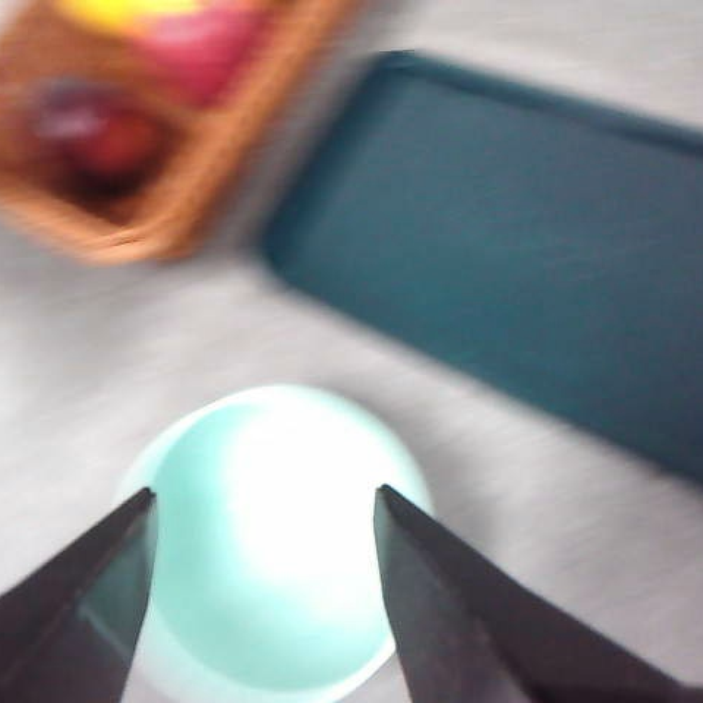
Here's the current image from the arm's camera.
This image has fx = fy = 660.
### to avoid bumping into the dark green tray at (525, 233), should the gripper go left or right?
left

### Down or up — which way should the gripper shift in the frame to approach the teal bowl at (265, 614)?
down

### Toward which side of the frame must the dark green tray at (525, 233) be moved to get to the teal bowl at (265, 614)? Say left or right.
left

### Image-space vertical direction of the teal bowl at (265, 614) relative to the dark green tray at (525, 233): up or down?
down

